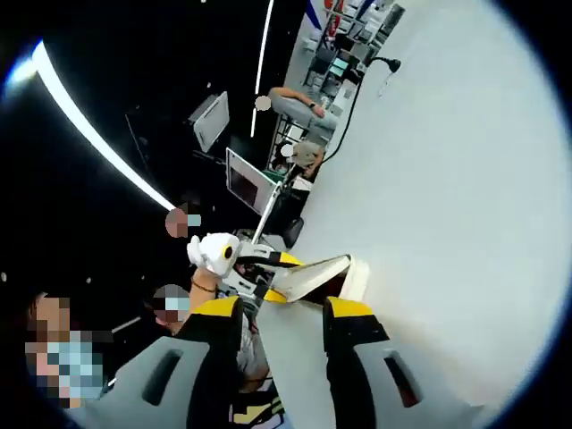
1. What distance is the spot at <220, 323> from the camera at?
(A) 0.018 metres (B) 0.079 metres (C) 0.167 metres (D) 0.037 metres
(B)
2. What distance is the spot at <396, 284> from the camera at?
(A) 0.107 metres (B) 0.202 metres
(A)
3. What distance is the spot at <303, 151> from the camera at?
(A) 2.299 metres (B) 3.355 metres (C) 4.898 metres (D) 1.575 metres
(A)
